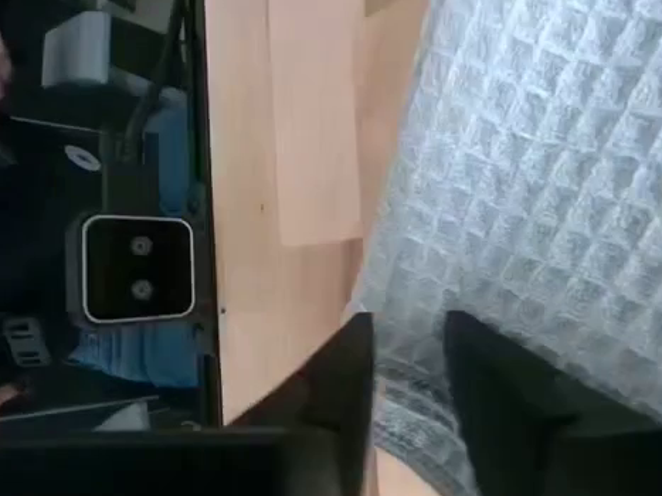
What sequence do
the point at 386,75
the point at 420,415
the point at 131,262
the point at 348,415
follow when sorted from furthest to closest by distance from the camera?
1. the point at 131,262
2. the point at 386,75
3. the point at 420,415
4. the point at 348,415

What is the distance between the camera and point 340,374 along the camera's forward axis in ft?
0.236

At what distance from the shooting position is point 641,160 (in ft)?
0.235

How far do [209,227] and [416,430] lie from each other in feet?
0.507

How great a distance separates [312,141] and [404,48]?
5.1cm

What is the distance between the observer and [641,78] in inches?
2.83

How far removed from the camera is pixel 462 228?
0.099m

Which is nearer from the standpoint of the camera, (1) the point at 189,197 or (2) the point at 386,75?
(2) the point at 386,75

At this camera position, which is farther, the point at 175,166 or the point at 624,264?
the point at 175,166

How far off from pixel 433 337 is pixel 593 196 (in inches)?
1.88

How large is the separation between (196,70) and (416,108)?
0.579 ft

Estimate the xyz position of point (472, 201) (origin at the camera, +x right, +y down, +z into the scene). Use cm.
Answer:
(3.1, -1.0, 9.7)

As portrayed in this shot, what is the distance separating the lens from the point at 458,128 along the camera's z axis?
0.099 m

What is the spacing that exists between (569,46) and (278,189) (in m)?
0.134

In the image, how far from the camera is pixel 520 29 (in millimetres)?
89

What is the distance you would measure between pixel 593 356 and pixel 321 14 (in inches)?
6.23

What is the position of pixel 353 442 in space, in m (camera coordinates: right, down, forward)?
(0.004, 0.030, 0.070)

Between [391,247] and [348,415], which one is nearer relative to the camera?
[348,415]

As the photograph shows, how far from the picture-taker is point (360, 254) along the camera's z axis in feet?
0.529

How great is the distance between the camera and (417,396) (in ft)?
0.368

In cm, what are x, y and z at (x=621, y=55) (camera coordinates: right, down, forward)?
(5.0, -3.3, 7.4)

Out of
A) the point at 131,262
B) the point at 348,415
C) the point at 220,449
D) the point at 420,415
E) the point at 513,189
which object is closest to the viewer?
the point at 220,449

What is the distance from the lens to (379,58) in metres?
0.156
